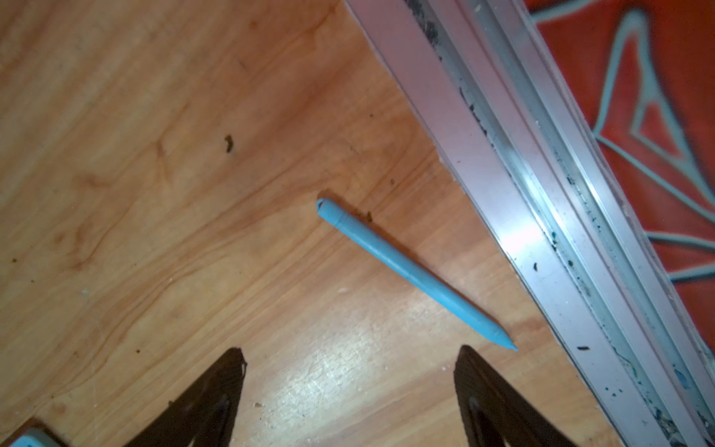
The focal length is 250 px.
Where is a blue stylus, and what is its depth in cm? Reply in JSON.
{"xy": [416, 272], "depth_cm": 12.1}
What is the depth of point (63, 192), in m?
0.123
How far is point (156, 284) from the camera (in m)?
0.131
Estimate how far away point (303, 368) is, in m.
0.138
